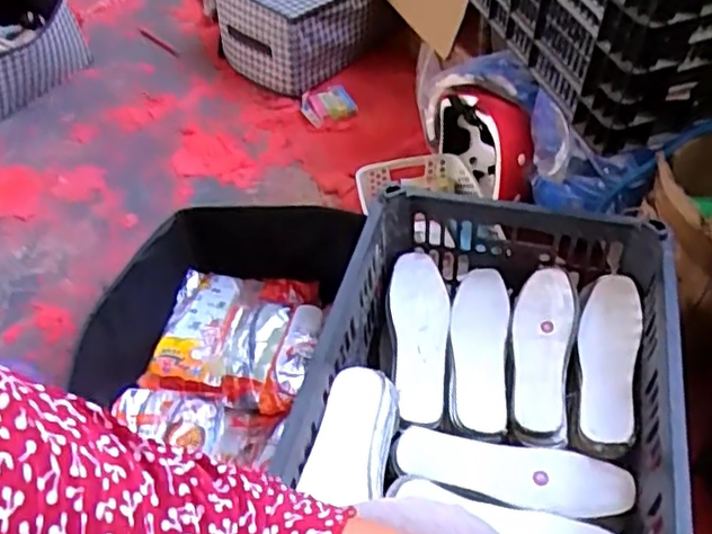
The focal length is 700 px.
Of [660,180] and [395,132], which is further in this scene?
[395,132]

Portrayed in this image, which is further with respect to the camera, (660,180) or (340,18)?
(340,18)

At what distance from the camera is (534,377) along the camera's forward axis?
78.4 cm

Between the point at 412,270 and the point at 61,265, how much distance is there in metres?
0.728

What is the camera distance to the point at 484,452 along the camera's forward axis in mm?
734

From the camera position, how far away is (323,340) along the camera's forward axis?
2.305 feet

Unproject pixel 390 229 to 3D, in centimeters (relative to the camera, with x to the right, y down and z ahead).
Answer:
(4.3, -4.7, 87.2)

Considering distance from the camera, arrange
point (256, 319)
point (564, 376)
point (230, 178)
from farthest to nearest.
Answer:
point (230, 178), point (256, 319), point (564, 376)

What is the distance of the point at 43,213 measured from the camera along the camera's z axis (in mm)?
1352

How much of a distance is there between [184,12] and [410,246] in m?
1.482

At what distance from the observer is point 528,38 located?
0.996 meters

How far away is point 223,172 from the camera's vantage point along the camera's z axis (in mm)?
1399

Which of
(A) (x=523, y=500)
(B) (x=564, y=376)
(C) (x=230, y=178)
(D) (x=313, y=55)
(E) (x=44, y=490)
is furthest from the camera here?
(D) (x=313, y=55)

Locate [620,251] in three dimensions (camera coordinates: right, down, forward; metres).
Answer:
(0.312, -0.018, 0.825)

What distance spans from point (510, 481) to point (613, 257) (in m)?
0.300

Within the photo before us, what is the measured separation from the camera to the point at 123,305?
110.4 centimetres

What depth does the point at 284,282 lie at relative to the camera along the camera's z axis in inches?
42.93

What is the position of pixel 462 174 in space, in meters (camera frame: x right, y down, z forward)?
(0.187, -0.163, 1.224)

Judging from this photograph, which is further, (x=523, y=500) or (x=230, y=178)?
(x=230, y=178)

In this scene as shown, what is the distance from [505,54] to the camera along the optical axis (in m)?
1.148

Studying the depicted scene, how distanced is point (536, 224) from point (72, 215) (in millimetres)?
917

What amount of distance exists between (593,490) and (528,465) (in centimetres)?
6.5

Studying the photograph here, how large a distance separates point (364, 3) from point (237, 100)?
1.254ft
